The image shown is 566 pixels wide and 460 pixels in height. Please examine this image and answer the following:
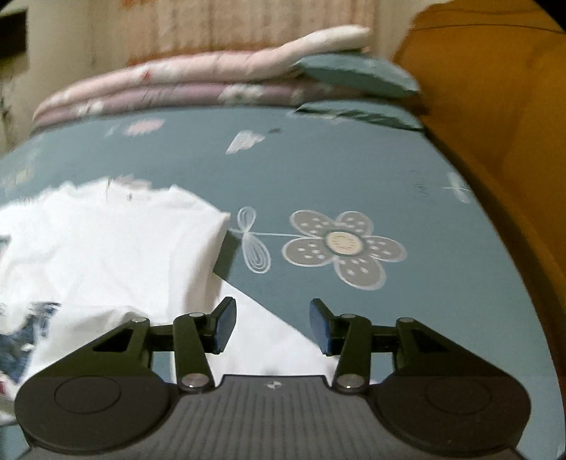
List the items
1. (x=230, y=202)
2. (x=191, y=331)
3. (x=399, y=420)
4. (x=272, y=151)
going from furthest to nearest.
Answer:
1. (x=272, y=151)
2. (x=230, y=202)
3. (x=191, y=331)
4. (x=399, y=420)

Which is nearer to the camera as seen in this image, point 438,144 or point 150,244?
point 150,244

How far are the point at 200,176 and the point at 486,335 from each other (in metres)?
0.454

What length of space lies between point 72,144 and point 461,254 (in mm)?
986

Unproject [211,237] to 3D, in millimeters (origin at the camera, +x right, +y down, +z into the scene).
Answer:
(-71, -6, 285)

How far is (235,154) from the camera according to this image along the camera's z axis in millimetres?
470

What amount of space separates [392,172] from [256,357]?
408 mm

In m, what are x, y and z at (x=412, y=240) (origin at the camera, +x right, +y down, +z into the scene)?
(0.175, -0.003, 0.305)

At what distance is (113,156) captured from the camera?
1.613 ft

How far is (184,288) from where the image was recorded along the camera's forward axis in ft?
0.765

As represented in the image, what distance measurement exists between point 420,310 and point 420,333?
0.180 m

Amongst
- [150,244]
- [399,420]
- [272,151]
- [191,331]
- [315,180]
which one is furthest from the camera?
[272,151]

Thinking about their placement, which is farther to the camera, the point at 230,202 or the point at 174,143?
the point at 174,143

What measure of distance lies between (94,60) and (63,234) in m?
2.785

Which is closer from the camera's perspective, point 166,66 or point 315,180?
point 315,180

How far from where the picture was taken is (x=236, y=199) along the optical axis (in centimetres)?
36.2

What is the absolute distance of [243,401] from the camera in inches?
1.89

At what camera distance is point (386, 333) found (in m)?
0.083

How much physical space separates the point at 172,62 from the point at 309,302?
1014 millimetres

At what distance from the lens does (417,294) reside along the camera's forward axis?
0.242m

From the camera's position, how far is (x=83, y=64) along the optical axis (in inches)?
64.41

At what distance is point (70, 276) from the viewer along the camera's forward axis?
0.240 metres

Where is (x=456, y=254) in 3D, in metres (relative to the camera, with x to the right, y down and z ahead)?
(0.236, 0.016, 0.285)
